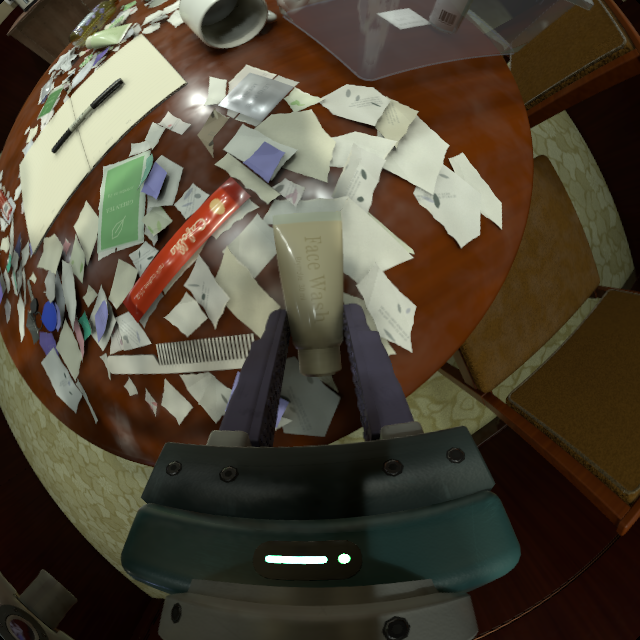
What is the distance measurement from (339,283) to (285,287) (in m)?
0.032

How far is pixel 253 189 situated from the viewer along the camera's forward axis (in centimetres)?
19.7

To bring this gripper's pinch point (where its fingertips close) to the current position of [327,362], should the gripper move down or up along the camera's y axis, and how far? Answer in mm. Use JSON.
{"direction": "down", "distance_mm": 24}

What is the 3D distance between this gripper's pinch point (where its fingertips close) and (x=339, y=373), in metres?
0.064

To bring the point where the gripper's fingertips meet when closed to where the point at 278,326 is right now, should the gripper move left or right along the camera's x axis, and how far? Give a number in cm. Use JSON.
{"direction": "left", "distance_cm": 2.0}

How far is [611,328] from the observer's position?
1.174 feet

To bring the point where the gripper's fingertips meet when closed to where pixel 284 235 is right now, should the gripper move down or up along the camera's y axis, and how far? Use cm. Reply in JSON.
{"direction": "up", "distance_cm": 5.1}

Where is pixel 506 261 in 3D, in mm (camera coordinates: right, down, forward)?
(167, -52, 200)

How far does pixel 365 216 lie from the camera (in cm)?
19.2

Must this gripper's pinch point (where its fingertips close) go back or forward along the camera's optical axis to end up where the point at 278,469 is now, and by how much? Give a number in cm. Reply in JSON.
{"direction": "back", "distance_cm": 11.4}

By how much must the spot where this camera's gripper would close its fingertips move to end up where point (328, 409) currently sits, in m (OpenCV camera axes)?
(0.009, 0.074, 0.045)

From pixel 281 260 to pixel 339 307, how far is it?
0.146 ft

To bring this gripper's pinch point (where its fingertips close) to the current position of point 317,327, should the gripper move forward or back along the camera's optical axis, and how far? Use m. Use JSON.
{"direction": "back", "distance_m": 0.020}

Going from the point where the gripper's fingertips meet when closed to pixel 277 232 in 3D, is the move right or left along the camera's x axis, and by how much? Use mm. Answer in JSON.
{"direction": "left", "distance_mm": 24}

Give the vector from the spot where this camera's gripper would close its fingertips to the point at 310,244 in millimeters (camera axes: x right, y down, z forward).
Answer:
(-3, -44, -10)

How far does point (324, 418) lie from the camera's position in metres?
0.215

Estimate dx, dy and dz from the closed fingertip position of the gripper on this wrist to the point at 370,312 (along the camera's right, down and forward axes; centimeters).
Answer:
(4.0, -0.5, 3.3)

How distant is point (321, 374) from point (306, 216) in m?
0.098

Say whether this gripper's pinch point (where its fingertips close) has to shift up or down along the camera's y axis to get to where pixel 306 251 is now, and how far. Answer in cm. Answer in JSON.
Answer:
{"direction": "up", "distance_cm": 4.0}

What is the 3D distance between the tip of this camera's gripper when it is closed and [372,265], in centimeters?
6.8
